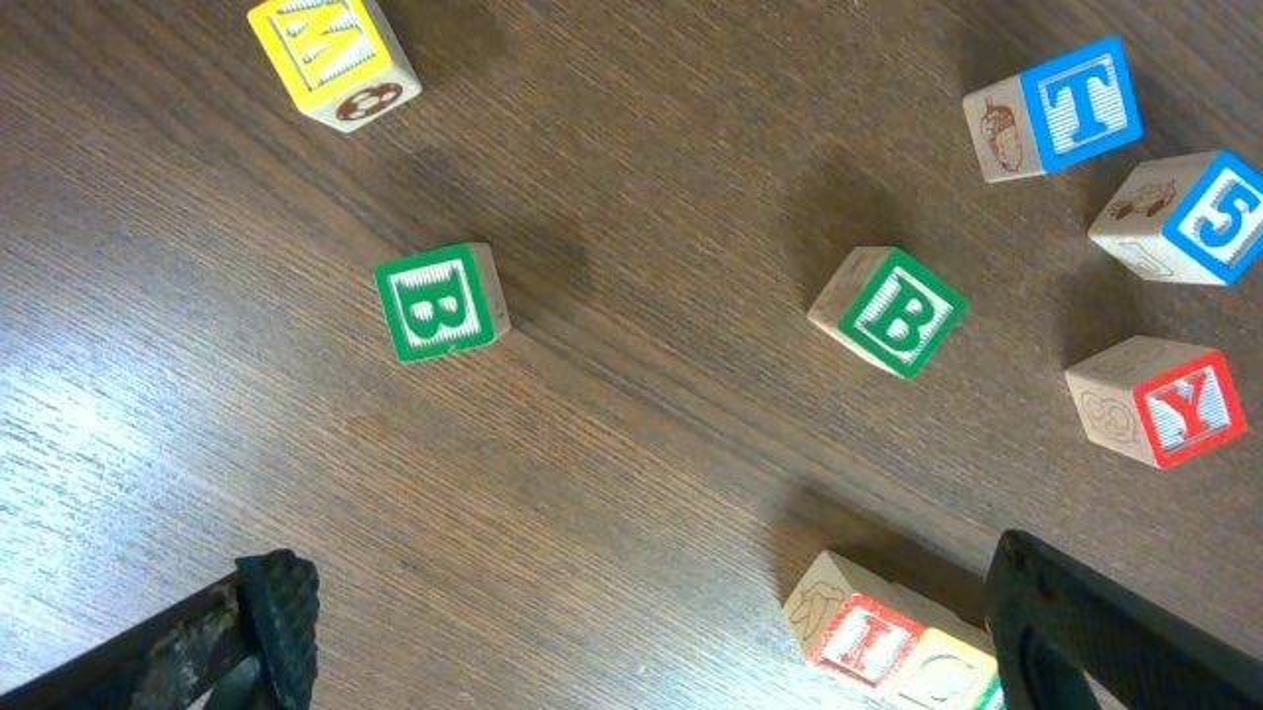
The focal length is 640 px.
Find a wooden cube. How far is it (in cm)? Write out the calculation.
Pixel: (1177, 227)
Endpoints: (1176, 158), (1176, 281)
Size in pixels = 281 - 158 = 123 px
Actual size ≈ 3.8 cm
Distance = focal length · actual size / size in pixels = 640 · 3.8 / 123 = 19.8 cm
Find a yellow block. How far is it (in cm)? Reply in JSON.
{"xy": [326, 50], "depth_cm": 17.4}
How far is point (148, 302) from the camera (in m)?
0.21
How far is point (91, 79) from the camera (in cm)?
20.3
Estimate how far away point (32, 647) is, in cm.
23.4
